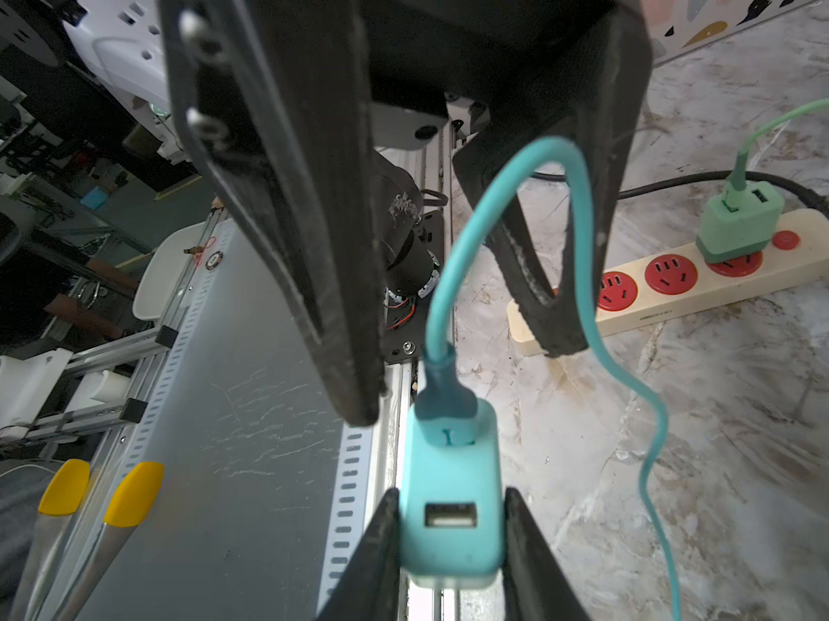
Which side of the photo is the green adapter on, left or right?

right

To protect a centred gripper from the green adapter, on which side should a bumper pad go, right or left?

right

